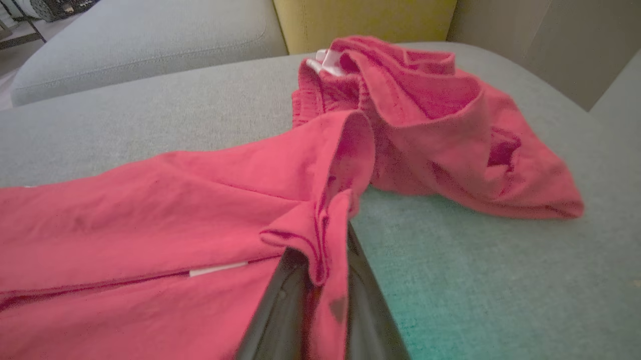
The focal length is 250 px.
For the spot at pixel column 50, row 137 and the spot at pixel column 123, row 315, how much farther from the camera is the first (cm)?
11.3 centimetres
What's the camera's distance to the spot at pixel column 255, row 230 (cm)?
12.2 centimetres
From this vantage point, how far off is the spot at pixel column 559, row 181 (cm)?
13.7 centimetres
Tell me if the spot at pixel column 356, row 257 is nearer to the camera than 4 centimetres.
no
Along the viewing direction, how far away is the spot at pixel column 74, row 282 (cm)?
11.3 centimetres
